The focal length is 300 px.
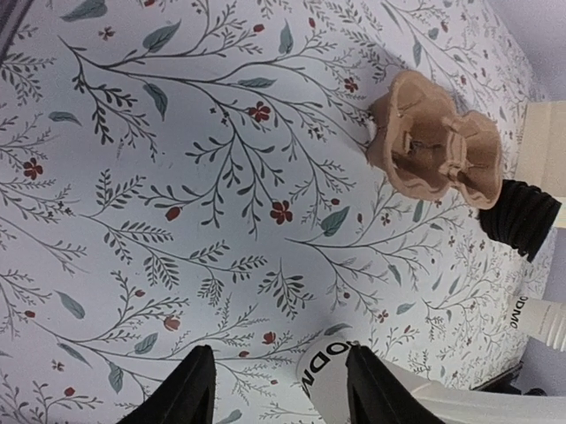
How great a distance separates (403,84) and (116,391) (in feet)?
1.10

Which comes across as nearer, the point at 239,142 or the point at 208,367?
the point at 208,367

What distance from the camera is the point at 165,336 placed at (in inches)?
7.73

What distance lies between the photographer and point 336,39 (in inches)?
9.13

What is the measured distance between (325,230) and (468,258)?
250 millimetres

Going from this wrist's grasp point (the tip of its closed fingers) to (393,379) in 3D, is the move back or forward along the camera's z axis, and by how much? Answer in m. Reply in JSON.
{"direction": "back", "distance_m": 0.024}

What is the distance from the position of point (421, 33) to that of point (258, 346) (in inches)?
14.34

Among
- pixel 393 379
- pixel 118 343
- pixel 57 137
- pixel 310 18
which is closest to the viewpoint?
pixel 393 379

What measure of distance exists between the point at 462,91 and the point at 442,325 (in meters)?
0.31

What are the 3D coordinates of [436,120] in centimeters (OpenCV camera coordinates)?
(15.0, -8.4, 25.6)

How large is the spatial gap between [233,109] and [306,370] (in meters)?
0.22

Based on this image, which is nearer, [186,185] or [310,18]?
[186,185]

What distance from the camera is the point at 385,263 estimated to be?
0.28 metres

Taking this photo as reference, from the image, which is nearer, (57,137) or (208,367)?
(208,367)

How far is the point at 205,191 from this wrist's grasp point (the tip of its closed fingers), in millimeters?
134

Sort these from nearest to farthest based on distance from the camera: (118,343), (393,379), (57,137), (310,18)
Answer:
(393,379) → (57,137) → (118,343) → (310,18)

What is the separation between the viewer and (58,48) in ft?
0.47

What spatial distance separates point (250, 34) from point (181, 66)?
0.06m

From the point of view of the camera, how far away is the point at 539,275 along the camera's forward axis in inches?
21.71

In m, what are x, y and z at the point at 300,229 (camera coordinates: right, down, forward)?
(0.016, 0.017, 0.234)

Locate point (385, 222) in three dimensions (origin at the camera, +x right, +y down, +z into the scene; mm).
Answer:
(99, 14, 274)

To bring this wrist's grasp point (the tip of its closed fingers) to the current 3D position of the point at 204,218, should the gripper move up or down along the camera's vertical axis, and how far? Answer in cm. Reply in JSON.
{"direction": "up", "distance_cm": 4.4}

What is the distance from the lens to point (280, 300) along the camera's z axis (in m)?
0.23

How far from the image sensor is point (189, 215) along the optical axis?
0.20 metres

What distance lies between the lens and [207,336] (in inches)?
8.28

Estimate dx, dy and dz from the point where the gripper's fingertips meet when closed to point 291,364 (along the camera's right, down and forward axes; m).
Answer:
(0.010, 0.089, 0.152)

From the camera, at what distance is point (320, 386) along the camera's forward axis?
0.693ft
